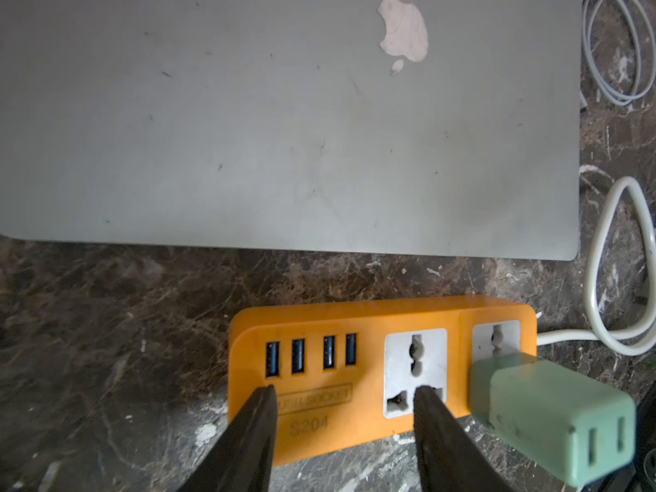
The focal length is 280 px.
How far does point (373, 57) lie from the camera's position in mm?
133

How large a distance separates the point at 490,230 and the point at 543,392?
8.5cm

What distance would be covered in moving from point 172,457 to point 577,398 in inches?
6.37

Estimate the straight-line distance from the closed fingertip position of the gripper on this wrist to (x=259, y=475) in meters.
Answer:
0.031

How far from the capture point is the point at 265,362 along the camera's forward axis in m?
0.101

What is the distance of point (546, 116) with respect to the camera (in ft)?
0.576

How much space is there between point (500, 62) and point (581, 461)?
0.188 m

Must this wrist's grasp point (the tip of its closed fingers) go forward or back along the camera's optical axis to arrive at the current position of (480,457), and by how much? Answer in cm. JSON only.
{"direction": "back", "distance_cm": 3.3}

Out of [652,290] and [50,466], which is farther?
[652,290]

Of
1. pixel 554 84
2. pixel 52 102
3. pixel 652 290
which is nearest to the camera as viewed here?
pixel 52 102

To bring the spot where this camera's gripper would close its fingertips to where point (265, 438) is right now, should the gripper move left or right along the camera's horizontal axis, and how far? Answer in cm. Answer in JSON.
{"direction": "left", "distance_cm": 2.4}

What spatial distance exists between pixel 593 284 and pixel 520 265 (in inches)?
2.23

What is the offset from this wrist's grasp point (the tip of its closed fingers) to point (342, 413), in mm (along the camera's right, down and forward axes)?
(1, 12, 14)

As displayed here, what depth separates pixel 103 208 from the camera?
10.0 centimetres

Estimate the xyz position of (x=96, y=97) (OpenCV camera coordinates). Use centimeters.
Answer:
(-8.0, -4.8, 9.9)

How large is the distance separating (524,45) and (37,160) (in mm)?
250

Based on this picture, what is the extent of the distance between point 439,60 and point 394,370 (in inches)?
5.93

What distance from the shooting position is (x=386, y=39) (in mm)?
136

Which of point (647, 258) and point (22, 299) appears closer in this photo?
point (22, 299)

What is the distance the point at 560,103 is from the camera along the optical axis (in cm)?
18.0

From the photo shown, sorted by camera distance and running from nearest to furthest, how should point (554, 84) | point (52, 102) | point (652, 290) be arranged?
point (52, 102), point (554, 84), point (652, 290)

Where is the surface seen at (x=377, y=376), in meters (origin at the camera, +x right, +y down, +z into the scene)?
(0.021, 0.051, 0.115)

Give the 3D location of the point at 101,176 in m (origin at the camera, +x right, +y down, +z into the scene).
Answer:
(-0.078, -0.022, 0.100)

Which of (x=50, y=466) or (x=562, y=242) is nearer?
(x=50, y=466)

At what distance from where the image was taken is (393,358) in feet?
0.385

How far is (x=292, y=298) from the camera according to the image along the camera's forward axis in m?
0.134

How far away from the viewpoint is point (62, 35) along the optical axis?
9.6 cm
